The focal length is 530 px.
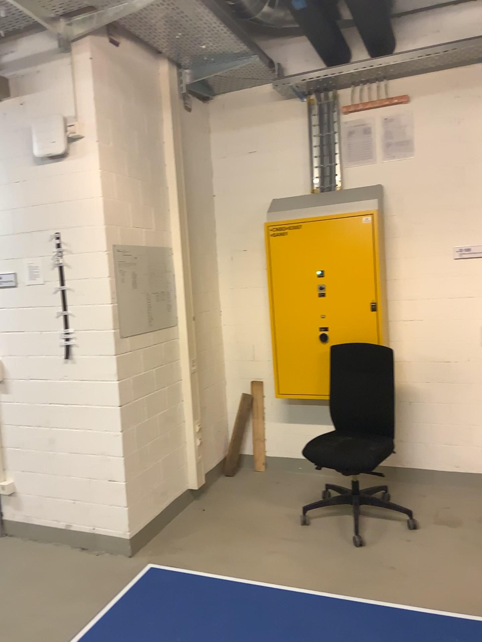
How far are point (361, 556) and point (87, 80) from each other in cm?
302

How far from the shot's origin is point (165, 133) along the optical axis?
350cm

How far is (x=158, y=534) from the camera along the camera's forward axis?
3336mm

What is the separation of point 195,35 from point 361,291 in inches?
75.1

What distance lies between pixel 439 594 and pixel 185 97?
3425 millimetres

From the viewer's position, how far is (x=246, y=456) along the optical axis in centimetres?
447

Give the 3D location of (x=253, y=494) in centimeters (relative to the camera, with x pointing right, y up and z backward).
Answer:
(10, -131, -387)

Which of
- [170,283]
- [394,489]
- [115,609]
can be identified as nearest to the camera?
[115,609]

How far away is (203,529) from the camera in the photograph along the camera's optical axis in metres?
3.38

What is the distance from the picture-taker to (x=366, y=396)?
3.52 meters

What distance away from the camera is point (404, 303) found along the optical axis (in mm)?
3832

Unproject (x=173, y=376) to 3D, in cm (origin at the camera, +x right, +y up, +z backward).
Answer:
(-45, -42, -363)

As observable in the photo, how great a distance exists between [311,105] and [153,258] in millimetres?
1691

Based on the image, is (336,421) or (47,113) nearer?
(47,113)

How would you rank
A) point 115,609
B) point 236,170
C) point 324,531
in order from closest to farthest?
point 115,609 < point 324,531 < point 236,170

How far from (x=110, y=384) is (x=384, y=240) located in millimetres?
2146

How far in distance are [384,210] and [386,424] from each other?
1.49m

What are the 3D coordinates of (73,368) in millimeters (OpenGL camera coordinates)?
(-986, -323, -3150)

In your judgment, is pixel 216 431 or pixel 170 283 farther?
pixel 216 431

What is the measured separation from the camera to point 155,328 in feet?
11.2

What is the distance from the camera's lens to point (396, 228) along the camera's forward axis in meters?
3.81

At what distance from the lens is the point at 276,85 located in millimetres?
3855

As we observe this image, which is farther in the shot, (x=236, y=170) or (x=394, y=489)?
(x=236, y=170)
